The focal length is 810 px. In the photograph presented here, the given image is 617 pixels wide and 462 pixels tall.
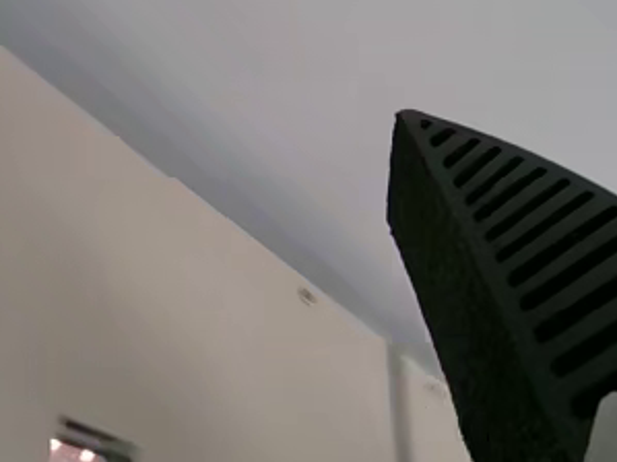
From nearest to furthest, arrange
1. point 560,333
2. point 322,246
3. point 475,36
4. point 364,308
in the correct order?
1. point 560,333
2. point 475,36
3. point 322,246
4. point 364,308

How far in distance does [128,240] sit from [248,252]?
0.484ft

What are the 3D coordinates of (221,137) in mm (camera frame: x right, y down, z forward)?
(-68, -74, 626)

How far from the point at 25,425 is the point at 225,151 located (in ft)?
0.935

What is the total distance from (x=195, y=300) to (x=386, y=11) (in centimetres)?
24.2

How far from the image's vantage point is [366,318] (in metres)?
0.885

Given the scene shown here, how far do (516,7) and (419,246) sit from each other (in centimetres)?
44.3

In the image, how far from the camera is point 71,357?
1.518 feet

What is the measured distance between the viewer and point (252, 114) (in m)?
0.606

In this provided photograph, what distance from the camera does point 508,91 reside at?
59.1 centimetres

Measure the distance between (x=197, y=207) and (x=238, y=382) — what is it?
5.21 inches

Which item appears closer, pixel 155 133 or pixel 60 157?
pixel 60 157

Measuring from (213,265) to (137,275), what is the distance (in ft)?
0.300

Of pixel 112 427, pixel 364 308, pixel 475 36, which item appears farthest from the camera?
pixel 364 308

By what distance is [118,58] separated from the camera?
0.549 meters

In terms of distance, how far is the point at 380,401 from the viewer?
2.635ft

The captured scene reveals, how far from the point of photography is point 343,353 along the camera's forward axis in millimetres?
756

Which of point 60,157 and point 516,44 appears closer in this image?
point 60,157

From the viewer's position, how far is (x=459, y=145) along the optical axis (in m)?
0.117

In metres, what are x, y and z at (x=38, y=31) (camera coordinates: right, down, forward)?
(-0.185, -0.135, 0.525)

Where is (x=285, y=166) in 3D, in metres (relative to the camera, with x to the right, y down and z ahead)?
(-0.019, -0.054, 0.659)

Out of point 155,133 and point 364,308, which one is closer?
point 155,133

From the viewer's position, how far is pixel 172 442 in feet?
1.725
